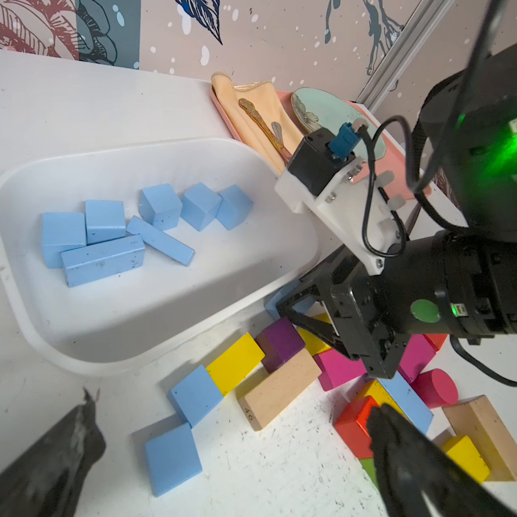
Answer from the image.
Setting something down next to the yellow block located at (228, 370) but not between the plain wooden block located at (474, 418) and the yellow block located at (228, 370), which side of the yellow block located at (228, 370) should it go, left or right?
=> left
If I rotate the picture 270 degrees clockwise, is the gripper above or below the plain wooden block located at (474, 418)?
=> below
